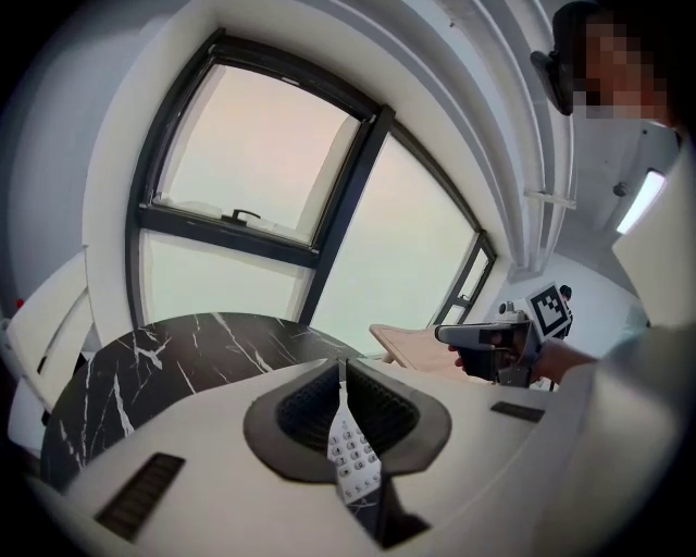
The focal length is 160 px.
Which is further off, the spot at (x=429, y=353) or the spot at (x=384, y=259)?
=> The spot at (x=384, y=259)
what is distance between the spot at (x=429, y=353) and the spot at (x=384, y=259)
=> 658 mm
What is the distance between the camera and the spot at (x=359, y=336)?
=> 1327 mm
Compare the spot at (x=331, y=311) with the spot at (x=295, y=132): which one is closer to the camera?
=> The spot at (x=295, y=132)
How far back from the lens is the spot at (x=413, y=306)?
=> 1495 mm
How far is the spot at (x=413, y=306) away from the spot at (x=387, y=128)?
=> 1399 mm
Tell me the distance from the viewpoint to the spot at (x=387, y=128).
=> 642 mm
